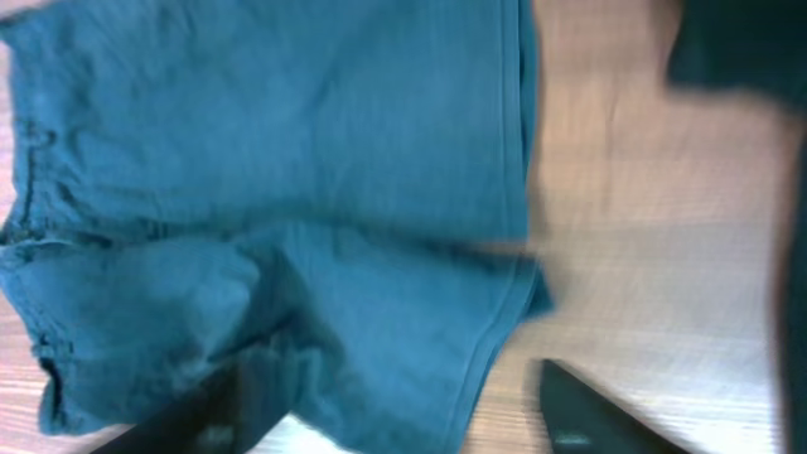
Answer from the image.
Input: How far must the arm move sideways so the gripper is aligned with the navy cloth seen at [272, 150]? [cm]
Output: left 10.5 cm
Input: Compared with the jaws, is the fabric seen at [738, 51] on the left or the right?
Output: right
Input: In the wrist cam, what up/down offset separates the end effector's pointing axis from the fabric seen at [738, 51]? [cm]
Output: up 6.6 cm
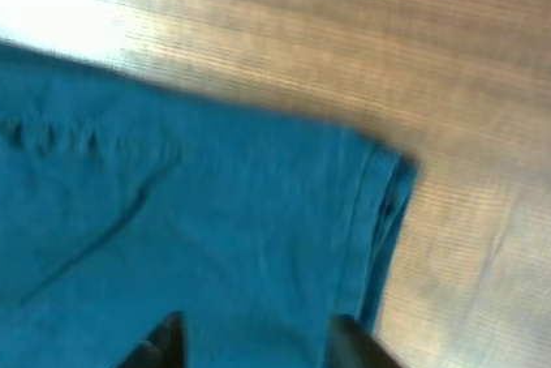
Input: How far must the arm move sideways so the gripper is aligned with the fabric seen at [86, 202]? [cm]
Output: left 8.7 cm
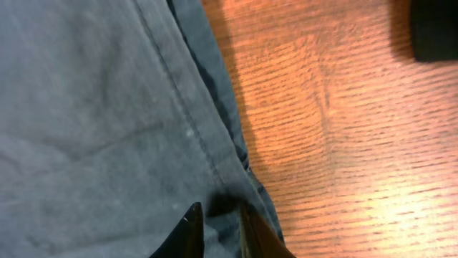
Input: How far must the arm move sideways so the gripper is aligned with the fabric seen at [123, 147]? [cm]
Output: left 4.7 cm
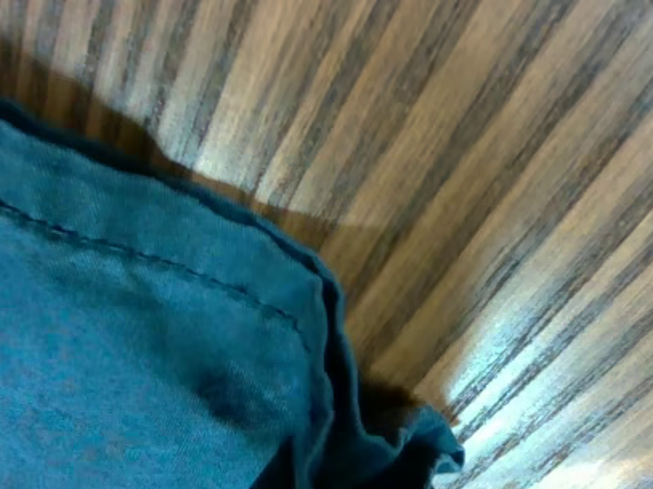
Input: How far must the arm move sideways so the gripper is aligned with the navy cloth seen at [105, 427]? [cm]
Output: left 4.3 cm
